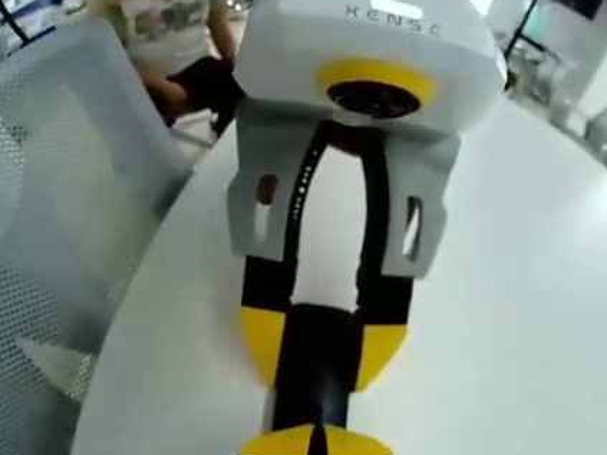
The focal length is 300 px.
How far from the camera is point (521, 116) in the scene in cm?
45.6

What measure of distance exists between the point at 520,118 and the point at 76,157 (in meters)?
0.649

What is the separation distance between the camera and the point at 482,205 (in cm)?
25.7

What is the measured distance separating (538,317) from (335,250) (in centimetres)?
18.3

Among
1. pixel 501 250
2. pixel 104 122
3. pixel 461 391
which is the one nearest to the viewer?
pixel 461 391

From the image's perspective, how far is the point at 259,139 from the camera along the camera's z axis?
115 millimetres

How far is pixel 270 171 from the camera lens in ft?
0.389

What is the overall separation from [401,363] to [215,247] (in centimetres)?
13.8

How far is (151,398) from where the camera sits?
131mm

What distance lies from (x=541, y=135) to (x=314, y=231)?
526mm

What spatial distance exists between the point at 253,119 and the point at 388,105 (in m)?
0.062

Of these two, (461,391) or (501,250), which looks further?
(501,250)

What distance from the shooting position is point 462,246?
221 millimetres

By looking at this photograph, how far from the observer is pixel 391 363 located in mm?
158

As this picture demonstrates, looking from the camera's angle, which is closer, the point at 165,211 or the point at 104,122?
the point at 104,122

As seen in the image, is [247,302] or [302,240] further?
[302,240]

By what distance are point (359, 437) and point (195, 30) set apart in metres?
1.159

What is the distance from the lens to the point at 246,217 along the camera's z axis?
4.81 inches

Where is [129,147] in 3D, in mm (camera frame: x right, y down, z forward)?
(-126, -64, 192)

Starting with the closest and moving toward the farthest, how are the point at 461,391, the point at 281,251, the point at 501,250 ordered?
1. the point at 281,251
2. the point at 461,391
3. the point at 501,250

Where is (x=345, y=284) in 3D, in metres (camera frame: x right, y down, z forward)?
(0.026, 0.036, 0.188)

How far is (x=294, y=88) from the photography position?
0.080 m

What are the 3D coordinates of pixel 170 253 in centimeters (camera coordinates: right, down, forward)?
(-8.9, 1.5, 18.8)
